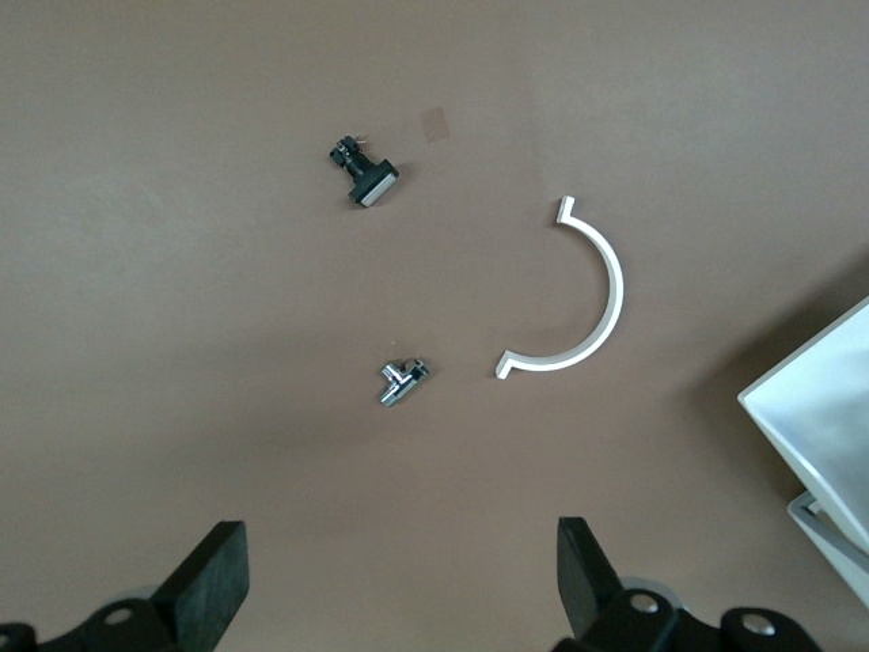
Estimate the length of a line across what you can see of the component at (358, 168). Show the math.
Real size ≈ 6.3 cm
Opposite edges: (337, 147), (383, 193)
Size in the image = sqrt((383 - 337)^2 + (193 - 147)^2) = 65 px
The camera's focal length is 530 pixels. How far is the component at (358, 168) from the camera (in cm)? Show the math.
Distance from the camera = focal length * real size / size in the image = 530 * 6.3 / 65 = 51.4 cm
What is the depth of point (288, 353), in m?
0.565
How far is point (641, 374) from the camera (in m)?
0.560
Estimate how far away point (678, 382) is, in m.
0.562
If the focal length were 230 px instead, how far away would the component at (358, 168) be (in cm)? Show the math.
Distance from the camera = focal length * real size / size in the image = 230 * 6.3 / 65 = 22.3 cm
